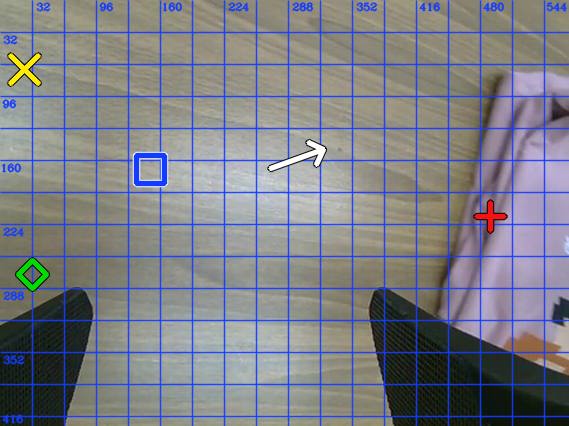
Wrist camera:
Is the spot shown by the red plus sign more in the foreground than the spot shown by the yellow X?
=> no
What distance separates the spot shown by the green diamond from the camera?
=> 225 mm
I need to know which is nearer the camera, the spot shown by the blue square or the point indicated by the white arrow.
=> the spot shown by the blue square
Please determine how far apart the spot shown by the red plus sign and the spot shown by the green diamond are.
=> 302 mm
